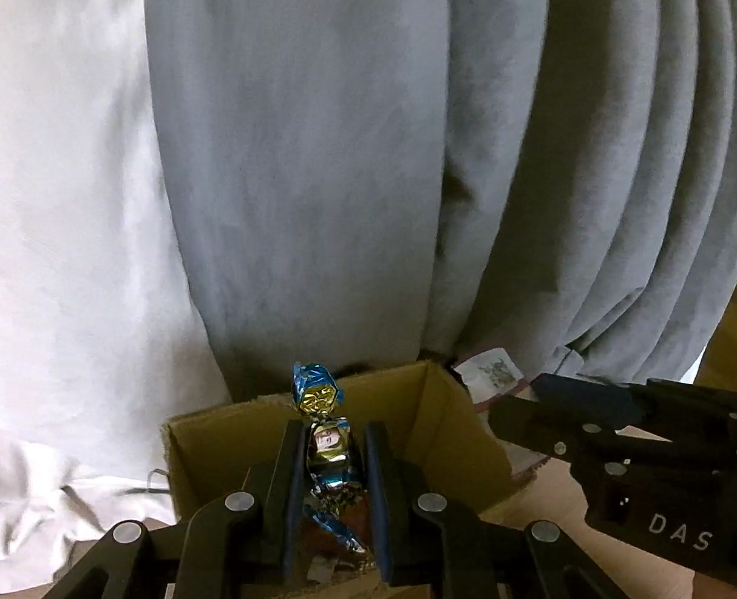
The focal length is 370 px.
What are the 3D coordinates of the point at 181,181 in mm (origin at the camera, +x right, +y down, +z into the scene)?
(-111, -75, 198)

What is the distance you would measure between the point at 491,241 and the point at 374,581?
23.5 centimetres

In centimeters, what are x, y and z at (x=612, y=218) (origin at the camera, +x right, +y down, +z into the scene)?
(17.6, -6.2, 22.2)

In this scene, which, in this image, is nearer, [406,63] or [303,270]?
[406,63]

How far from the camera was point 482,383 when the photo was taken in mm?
148

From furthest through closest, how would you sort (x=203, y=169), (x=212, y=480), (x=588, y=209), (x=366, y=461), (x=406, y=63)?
1. (x=212, y=480)
2. (x=588, y=209)
3. (x=203, y=169)
4. (x=406, y=63)
5. (x=366, y=461)

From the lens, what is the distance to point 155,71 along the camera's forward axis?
0.157 metres

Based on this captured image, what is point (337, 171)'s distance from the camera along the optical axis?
0.190 m

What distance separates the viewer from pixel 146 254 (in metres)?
0.171

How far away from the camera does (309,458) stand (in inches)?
4.11

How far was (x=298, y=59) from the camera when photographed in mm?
160

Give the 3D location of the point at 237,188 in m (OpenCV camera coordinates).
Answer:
(-0.077, -0.068, 0.208)

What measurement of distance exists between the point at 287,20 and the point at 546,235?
21.8 centimetres

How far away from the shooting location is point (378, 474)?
0.282ft

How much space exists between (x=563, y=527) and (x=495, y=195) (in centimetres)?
36.0

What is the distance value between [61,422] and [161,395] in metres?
0.072

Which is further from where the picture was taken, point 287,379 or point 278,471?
point 287,379

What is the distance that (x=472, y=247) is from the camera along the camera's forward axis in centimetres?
24.3

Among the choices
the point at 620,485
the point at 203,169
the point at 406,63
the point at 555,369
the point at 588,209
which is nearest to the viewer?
the point at 620,485

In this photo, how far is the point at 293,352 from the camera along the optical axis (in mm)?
276

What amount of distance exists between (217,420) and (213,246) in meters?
0.125

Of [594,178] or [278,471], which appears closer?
[278,471]

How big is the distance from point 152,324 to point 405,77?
18.7 centimetres
